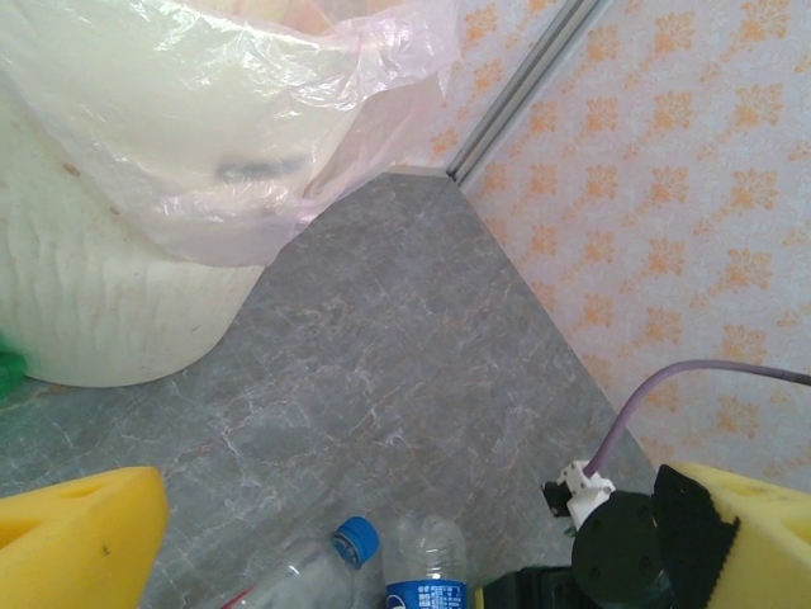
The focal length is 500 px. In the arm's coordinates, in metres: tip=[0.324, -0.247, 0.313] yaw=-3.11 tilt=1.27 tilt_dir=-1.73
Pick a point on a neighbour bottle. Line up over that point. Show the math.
Neighbour bottle: at (311, 576)
Where the gripper would land: below the image
Offset right in the image: about 0.092 m
Offset up in the image: about 0.065 m
Image right, in the arm's axes = (cos(yaw), sin(yaw)) = (cos(-3.11), sin(-3.11)) = (-1.000, -0.032)
Image up, in the arm's axes = (-sin(yaw), cos(yaw)) = (0.032, -1.000)
Move = offset right * image right + offset up * image up = 0.092 * (-1.000, -0.032) + 0.065 * (0.032, -1.000) = (-0.090, -0.068) m
Goal = tip + move = (0.324, -0.247) + (-0.090, -0.068) = (0.234, -0.315) m
Length of the move = sqrt((-0.090)^2 + (-0.068)^2) = 0.113 m
Lined up to begin with (within 0.02 m)? 0.113 >= 0.02, so no
